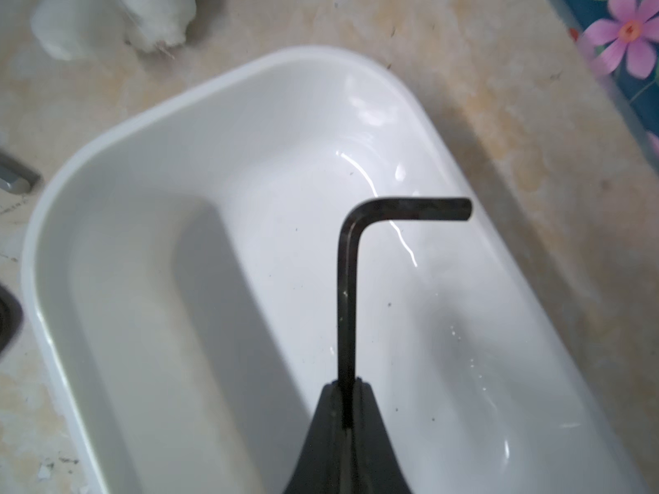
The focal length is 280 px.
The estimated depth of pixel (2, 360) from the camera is 15.7 centimeters.
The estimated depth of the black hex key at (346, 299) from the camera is 8.7 centimeters.
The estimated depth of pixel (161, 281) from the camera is 15.6 centimeters.
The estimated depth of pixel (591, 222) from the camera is 18.2 centimeters.
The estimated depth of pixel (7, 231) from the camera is 16.4 centimeters.
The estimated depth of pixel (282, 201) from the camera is 16.5 centimeters.
